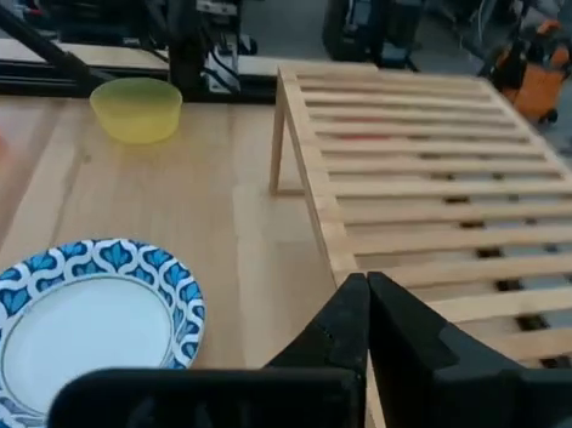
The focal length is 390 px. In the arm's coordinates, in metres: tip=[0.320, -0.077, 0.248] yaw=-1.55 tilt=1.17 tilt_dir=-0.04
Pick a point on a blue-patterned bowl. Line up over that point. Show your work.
Blue-patterned bowl: pixel (94, 307)
Going straight down, the gripper lands at: (322, 403)
Gap right in the picture ~ -0.188 m
Gap up in the picture ~ 0.134 m
Picture right, in the arm's axes = (cos(yaw), sin(yaw)) = (cos(-1.55), sin(-1.55)) = (0.021, -1.000)
Picture up, in the arm's axes = (-sin(yaw), cos(yaw)) = (1.000, 0.021)
Move = gap right * picture right + gap up * picture up = -0.188 * (0.021, -1.000) + 0.134 * (1.000, 0.021) = (0.130, 0.191) m
Target = tip + move = (0.320, -0.077) + (0.130, 0.191) = (0.450, 0.114) m
Distance to move = sqrt(0.130**2 + 0.191**2) = 0.231 m
Lined up to begin with (within 0.02 m)? 0.231 >= 0.02, so no
